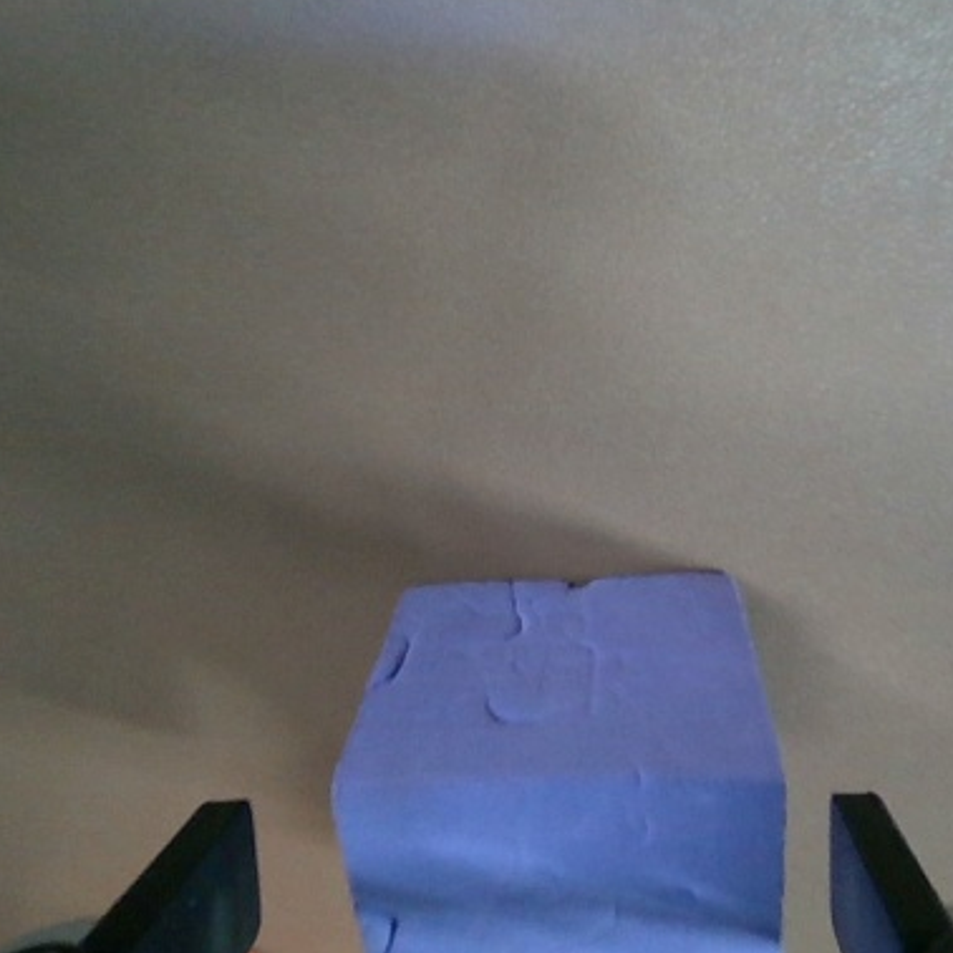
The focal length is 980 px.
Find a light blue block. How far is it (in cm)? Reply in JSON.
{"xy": [563, 777], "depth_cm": 12.3}
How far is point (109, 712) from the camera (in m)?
0.18
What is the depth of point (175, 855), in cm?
12.9
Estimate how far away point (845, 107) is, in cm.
15.0
